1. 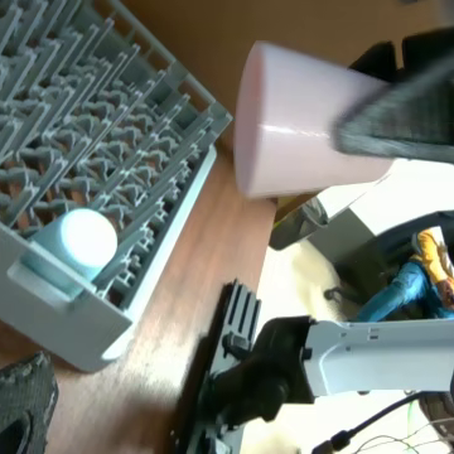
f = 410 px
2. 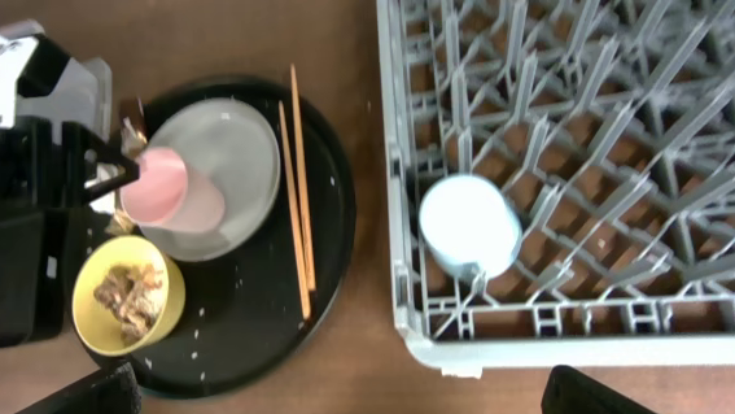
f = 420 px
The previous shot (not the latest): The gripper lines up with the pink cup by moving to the right.
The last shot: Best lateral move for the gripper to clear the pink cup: right.
